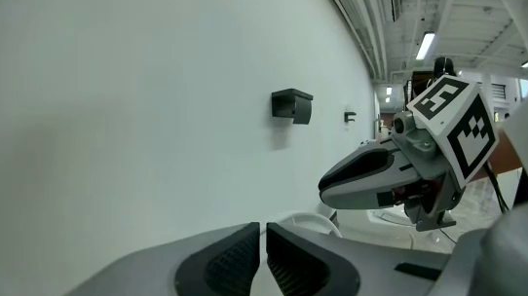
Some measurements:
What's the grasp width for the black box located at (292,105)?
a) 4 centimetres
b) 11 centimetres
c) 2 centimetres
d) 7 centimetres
b
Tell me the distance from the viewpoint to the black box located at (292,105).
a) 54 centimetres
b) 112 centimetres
a
